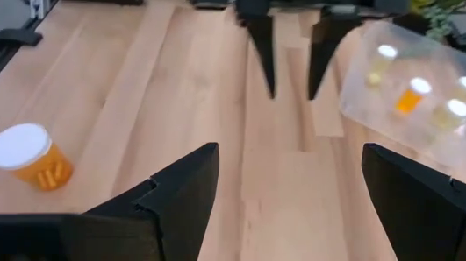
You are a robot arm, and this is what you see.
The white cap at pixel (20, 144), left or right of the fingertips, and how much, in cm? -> left 23.4 cm
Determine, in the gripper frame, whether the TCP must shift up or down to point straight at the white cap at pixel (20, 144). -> down
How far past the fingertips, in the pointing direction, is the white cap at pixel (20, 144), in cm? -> 12.9 cm
